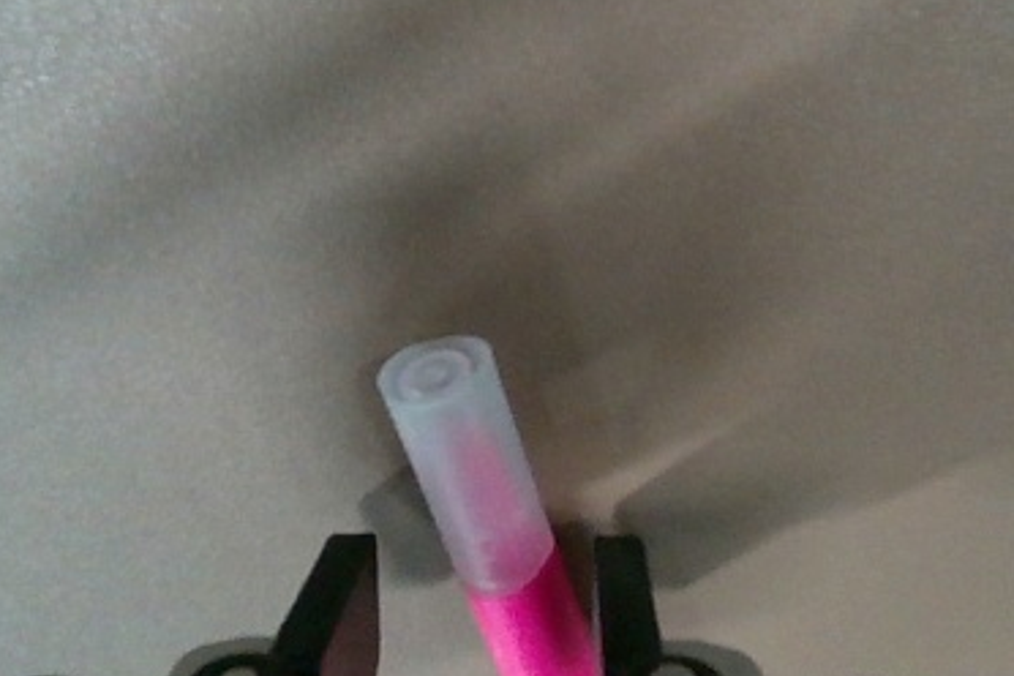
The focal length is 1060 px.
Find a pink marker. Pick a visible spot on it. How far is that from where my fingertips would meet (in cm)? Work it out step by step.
Where the fingertips would meet: at (481, 639), depth ≈ 16.4 cm
Pink marker: at (440, 385), depth ≈ 14.0 cm
Forward = object depth - fingertip depth = 14.0 - 16.4 = -2.4 cm
Right of the fingertips ≈ -0.4 cm
Down from the fingertips ≈ -4.3 cm
Straight-line distance = √(forward² + right² + down²) = √((-2.4)² + (-0.4)² + (-4.3)²) = 4.9 cm
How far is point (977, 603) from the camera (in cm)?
16.6
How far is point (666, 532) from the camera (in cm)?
16.1
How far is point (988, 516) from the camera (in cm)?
15.7
